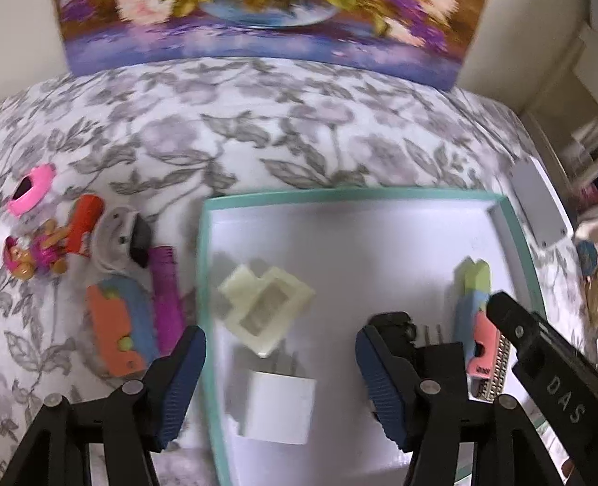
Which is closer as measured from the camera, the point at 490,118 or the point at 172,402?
the point at 172,402

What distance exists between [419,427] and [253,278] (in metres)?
0.131

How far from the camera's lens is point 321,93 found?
0.977 ft

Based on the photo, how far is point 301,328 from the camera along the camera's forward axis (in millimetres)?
188

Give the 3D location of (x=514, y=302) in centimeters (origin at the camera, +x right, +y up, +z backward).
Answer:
(12.0, -3.0, -12.3)

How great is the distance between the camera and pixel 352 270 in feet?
0.691

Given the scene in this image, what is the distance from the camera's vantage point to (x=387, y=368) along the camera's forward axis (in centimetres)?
8.5

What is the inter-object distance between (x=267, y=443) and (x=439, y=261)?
19.5 centimetres

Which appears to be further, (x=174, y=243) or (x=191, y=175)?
(x=191, y=175)

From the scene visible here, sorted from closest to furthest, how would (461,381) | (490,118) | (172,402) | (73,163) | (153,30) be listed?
(172,402) < (461,381) < (73,163) < (153,30) < (490,118)

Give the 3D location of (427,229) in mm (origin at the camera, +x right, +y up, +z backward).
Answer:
(114, 13, -237)

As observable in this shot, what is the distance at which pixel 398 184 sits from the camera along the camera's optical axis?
255 millimetres

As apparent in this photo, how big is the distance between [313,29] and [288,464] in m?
0.441

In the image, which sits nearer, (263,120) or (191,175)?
(191,175)

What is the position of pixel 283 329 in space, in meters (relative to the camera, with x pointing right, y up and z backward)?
(-0.008, -0.049, -0.156)

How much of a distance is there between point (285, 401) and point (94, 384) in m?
0.141

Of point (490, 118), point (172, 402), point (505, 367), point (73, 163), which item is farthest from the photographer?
point (490, 118)

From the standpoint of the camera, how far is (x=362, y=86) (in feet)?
1.036

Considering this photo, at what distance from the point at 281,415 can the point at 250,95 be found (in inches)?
11.66

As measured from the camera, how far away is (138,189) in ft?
0.716

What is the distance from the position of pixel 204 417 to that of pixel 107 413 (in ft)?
0.406

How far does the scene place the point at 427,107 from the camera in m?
0.321

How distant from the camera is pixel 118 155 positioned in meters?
0.226
